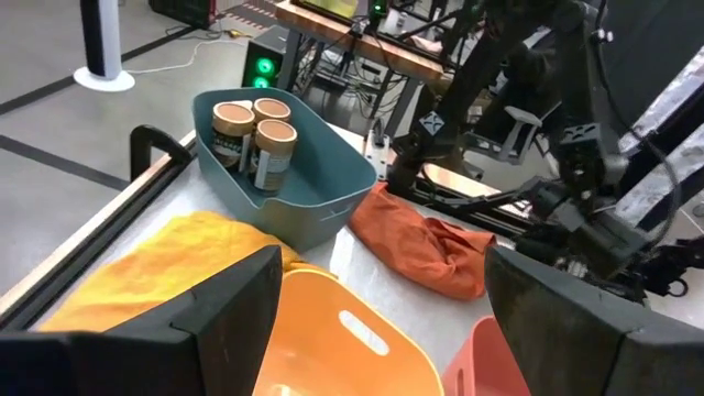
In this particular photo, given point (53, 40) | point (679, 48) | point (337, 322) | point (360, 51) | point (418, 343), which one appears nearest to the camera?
point (337, 322)

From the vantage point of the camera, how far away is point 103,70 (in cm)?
211.9

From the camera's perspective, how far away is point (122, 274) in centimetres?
37.8

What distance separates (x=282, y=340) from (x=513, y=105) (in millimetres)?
2012

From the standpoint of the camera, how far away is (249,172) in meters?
0.587

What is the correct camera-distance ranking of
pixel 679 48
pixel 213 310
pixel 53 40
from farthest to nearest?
1. pixel 679 48
2. pixel 53 40
3. pixel 213 310

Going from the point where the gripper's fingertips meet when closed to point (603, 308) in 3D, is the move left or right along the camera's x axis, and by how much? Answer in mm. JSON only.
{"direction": "right", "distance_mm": 37}

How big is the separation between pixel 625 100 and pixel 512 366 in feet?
11.524

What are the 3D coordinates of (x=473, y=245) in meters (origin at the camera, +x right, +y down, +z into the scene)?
(0.194, 0.073, 0.580)

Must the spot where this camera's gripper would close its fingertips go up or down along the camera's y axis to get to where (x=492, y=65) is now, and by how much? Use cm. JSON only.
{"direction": "up", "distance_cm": 23.1}

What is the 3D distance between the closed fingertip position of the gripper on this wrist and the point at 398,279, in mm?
463

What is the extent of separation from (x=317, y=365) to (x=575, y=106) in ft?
1.472

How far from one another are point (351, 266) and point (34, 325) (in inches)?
14.45

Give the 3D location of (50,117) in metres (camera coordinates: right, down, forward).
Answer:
(-1.532, -0.423, 1.774)

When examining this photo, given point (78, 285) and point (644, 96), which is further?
point (644, 96)

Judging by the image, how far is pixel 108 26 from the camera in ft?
6.499

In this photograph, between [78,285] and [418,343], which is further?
[418,343]

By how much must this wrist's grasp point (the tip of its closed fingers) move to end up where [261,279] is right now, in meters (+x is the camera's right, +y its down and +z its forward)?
(-0.033, 0.000, -0.024)

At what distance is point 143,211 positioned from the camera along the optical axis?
0.485m

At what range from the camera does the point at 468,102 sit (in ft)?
1.972

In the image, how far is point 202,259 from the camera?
16.30 inches

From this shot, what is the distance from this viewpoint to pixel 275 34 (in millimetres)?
2320

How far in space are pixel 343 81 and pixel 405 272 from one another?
8.361 feet

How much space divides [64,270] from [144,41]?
118.03 inches

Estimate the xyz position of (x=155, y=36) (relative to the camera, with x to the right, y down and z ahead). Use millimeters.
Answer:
(-1605, -1328, 2851)

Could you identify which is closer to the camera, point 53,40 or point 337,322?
point 337,322

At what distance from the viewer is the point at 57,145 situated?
1.647 metres
